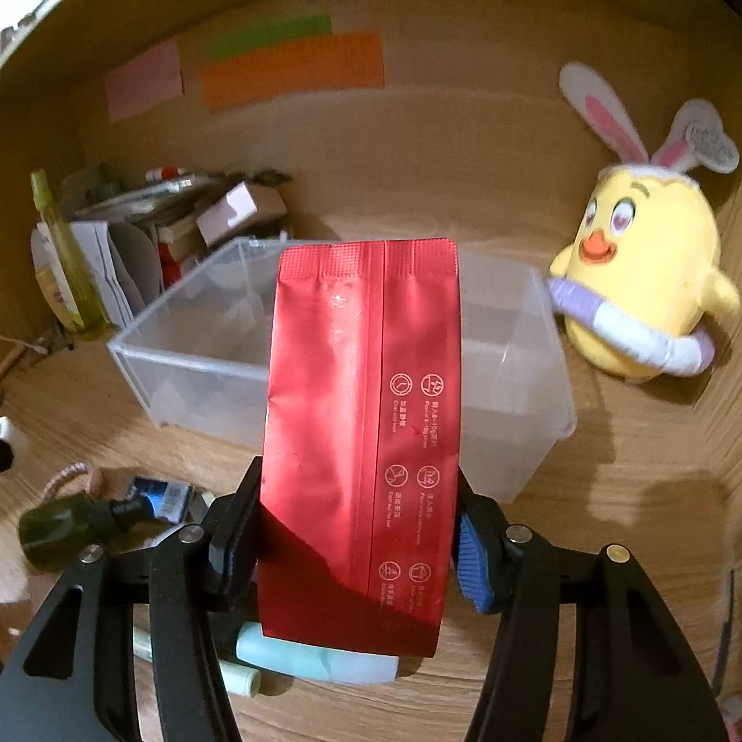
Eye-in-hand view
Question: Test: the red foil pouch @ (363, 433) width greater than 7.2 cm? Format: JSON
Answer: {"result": false}

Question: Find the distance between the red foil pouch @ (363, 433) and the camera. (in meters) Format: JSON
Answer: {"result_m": 0.090}

